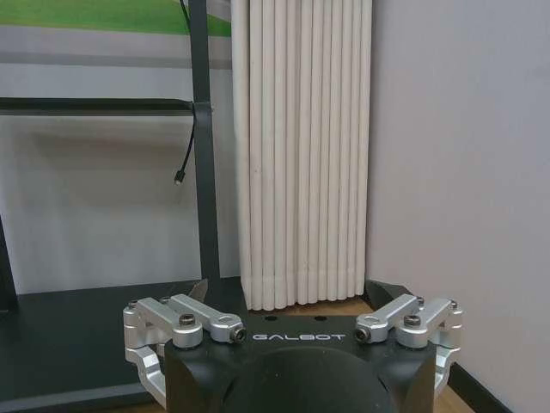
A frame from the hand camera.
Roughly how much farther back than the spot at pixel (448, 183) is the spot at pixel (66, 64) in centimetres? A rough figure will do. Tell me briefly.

Close to 16 cm.

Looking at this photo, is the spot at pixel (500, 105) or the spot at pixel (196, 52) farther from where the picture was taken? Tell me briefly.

Looks like the spot at pixel (196, 52).

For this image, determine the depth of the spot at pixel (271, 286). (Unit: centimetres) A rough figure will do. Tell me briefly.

Looks like 94 cm.

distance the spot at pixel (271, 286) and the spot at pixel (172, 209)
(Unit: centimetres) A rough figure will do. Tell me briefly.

That's roughly 37 cm.

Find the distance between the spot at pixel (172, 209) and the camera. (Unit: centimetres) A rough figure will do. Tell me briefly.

I'd estimate 99 cm.

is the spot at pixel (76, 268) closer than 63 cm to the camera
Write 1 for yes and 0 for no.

0

